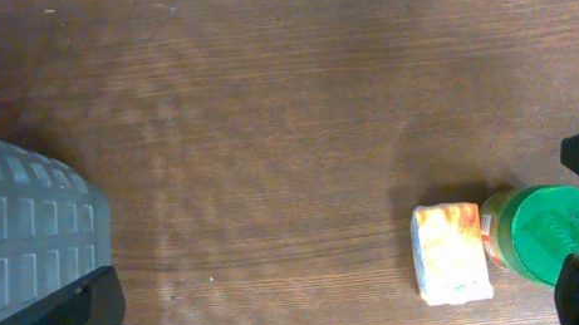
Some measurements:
Determine the axial distance between the fingertips and the grey perforated basket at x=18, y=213. Use centimeters.

Still 12.6 centimeters.

Should the hand be moved left or right to match up with the grey perforated basket?

I'd say left.

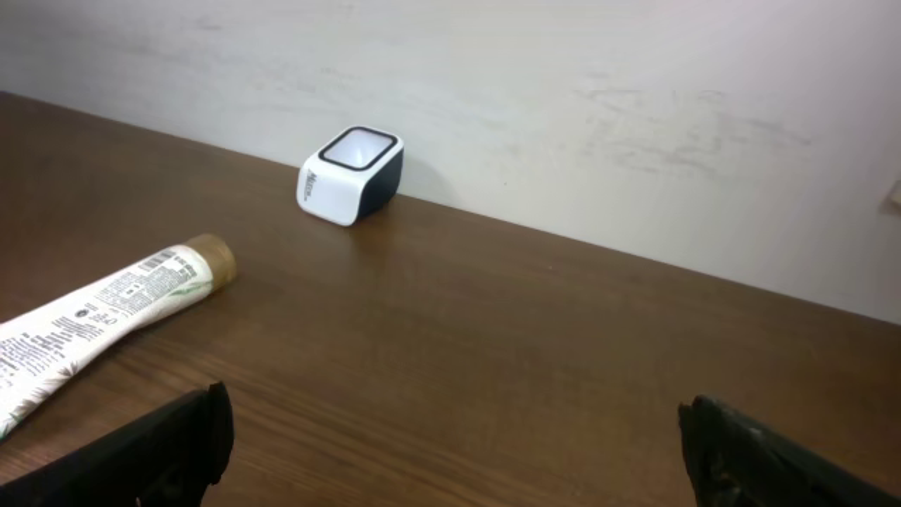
Determine the axial distance between the fingertips and the white tube. Use centimeters.

Still 15.2 centimeters.

Should the hand be moved left or right to match up with the white tube?

I'd say left.

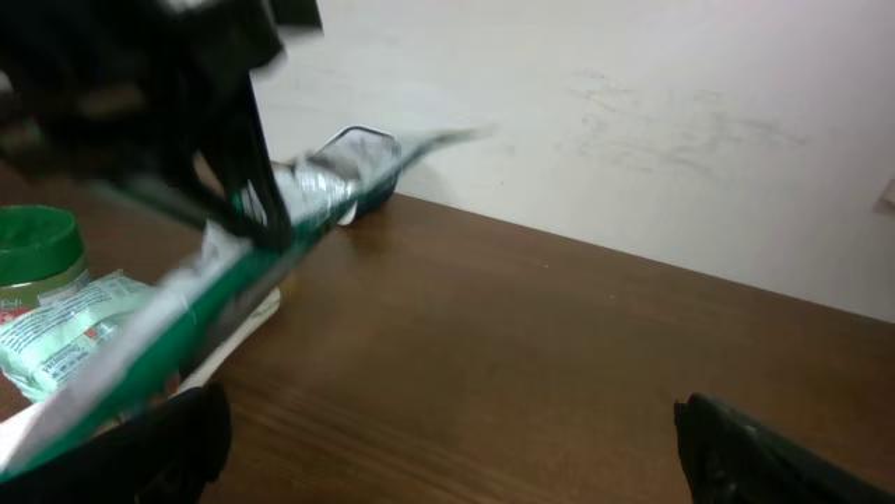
Determine the axial distance between the fingertips and the package at x=51, y=338. Use centimeters.

Still 14.8 centimeters.

Should the hand be moved left or right to match up with the green-lidded jar?

I'd say left.

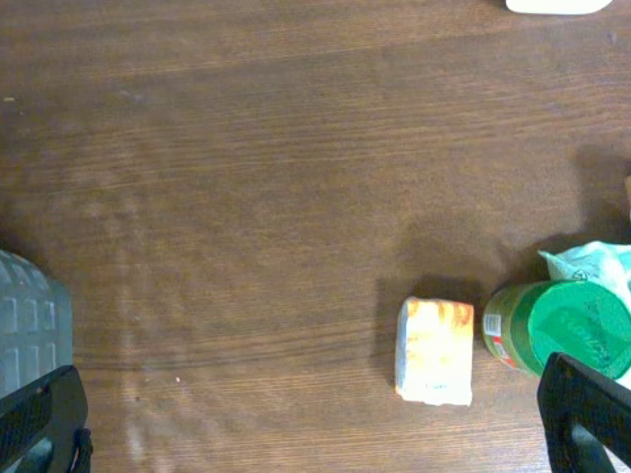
Determine the axial distance between the fingertips and the package at x=434, y=355. Use centimeters.

Still 17.5 centimeters.

Should the hand be moved left or right to match up with the package at x=434, y=355?

I'd say right.

